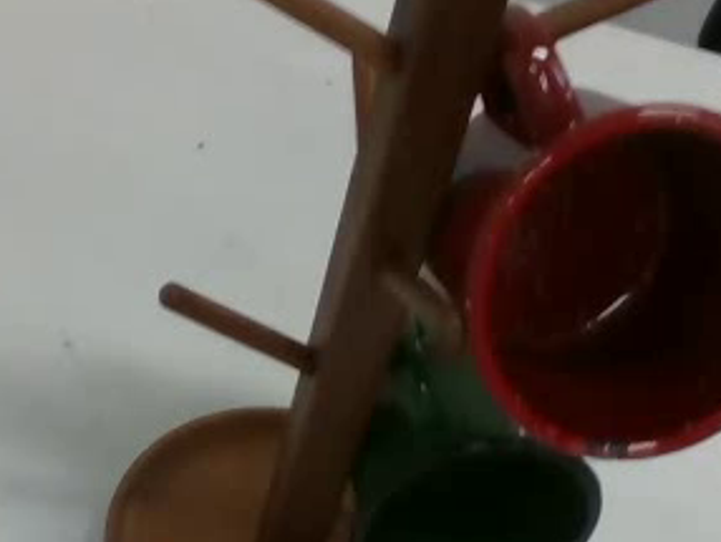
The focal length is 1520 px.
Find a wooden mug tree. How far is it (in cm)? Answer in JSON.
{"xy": [228, 518], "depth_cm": 62.5}
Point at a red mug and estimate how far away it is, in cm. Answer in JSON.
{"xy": [631, 276], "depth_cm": 50.5}
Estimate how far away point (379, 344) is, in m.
0.493
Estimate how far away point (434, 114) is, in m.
0.420
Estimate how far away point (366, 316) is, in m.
0.483
